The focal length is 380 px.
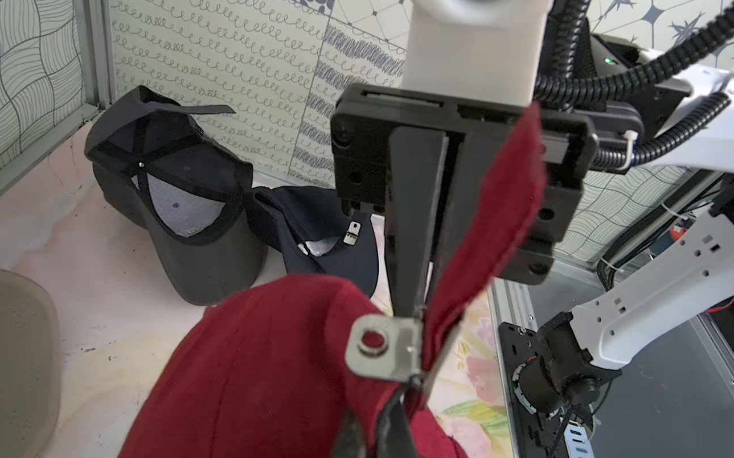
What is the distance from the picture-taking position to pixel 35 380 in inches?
14.65

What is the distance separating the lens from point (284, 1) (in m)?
0.535

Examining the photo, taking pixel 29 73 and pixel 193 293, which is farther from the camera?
pixel 29 73

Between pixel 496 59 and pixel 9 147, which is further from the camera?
pixel 9 147

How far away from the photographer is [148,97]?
47.2cm

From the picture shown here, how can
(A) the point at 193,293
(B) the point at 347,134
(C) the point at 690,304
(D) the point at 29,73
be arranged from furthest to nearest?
(D) the point at 29,73, (A) the point at 193,293, (C) the point at 690,304, (B) the point at 347,134

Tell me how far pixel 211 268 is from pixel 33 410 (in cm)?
19.4

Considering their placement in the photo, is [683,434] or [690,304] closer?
[690,304]

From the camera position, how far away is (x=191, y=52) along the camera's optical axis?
60.4cm

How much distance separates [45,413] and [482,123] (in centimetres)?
44.9

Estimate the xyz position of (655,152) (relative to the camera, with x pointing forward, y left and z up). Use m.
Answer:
(0.203, -0.157, 0.039)

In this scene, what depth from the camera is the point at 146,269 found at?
490mm

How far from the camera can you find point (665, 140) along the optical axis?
0.205m

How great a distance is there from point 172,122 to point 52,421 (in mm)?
338

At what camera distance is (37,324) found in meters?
0.383

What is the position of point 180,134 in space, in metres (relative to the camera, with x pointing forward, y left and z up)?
(0.543, 0.264, 0.128)

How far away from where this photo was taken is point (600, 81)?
174 millimetres

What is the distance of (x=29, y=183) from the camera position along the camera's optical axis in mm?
503

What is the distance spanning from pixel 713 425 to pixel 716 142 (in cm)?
66.2

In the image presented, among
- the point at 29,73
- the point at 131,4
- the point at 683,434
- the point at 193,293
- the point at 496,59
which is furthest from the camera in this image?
the point at 683,434

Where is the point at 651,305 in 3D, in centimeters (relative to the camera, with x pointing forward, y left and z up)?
(40.3, -29.8, -7.3)

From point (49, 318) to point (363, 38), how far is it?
0.495 metres

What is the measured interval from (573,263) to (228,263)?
2.311 ft
